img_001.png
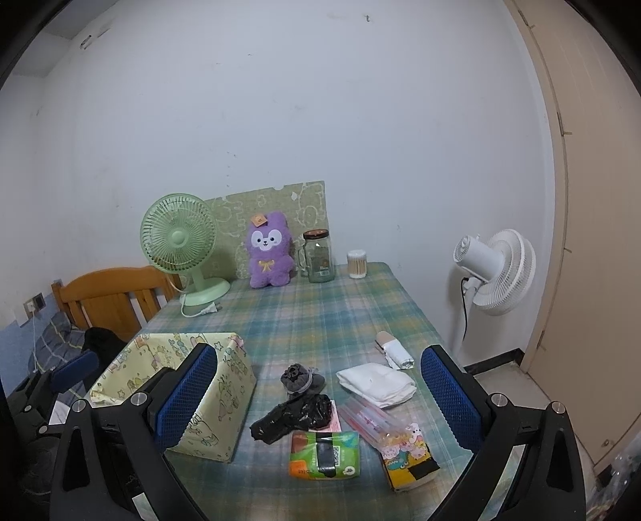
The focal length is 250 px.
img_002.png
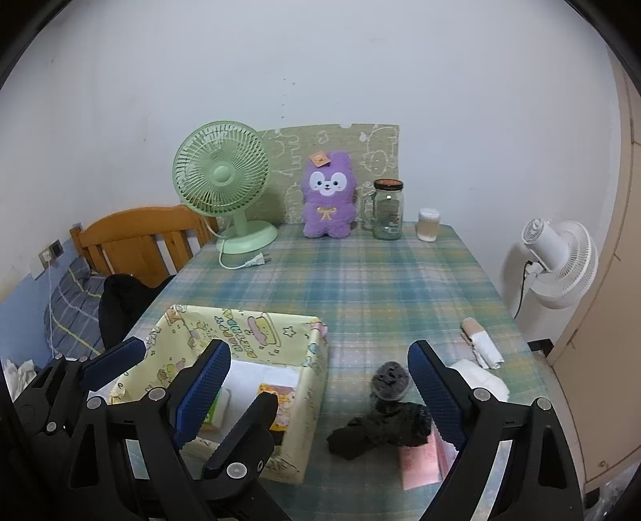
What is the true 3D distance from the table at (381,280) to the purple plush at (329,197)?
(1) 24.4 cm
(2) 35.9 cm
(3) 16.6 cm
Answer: 1
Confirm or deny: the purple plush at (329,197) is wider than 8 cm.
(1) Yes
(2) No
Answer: 1
